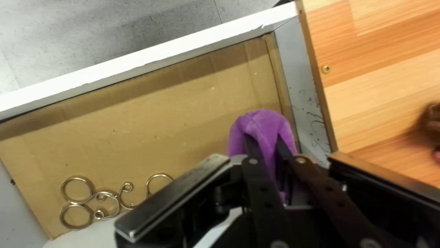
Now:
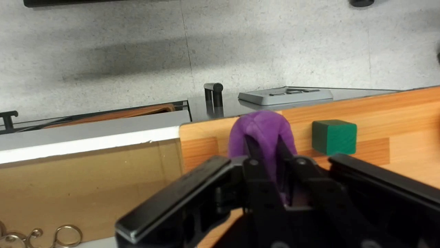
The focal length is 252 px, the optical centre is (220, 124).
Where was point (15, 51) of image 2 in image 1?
[45, 43]
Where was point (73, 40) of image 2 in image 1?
[99, 21]
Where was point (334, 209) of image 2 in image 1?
on the gripper
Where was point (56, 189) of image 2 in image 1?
[141, 132]
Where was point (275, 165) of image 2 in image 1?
on the gripper
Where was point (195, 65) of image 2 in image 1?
hidden
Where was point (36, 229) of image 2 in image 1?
[127, 182]
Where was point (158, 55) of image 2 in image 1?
[187, 21]
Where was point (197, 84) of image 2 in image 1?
hidden
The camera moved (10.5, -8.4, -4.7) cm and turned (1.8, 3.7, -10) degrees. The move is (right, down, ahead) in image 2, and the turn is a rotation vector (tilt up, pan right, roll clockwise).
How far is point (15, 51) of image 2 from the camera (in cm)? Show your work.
Same point in image 1: (45, 43)
Lens distortion: small
With the camera's turn undone = (45, 43) rotated by (-1.8, -3.7, 10) degrees = (39, 17)
Shift in y = 17 − 51 = -34 px
Pixels from centre = 17 − 124 = -107 px
Depth = (focal length × move down − pixels from centre × move ahead) ÷ shift = (252 × (-8.4) − (-107) × (-4.7)) ÷ (-34) = (-2116.8 − 502.9) ÷ (-34) = -2619.7 ÷ (-34) = 77.0 cm
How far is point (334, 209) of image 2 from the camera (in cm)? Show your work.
Same point in image 1: it moves with the camera, so can't triangulate
Estimated depth ≈ 8.6 cm
